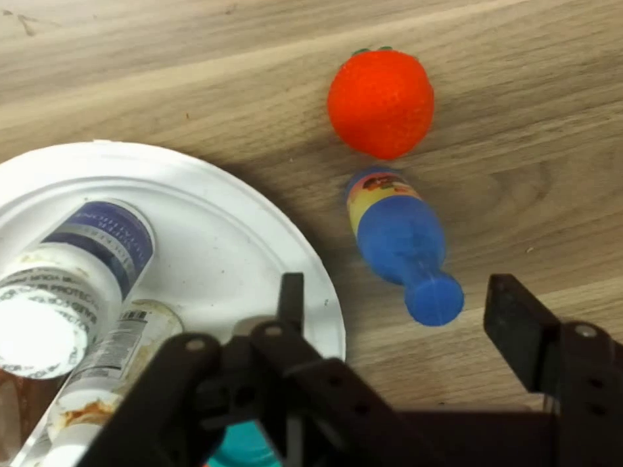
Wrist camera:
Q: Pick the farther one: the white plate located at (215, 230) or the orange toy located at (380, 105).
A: Looks like the white plate.
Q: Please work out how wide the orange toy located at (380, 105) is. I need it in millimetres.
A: I'd estimate 44 millimetres.
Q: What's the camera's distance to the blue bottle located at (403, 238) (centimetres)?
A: The blue bottle located at (403, 238) sits about 16.8 centimetres away.
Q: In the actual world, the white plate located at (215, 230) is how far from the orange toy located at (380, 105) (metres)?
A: About 0.106 metres.
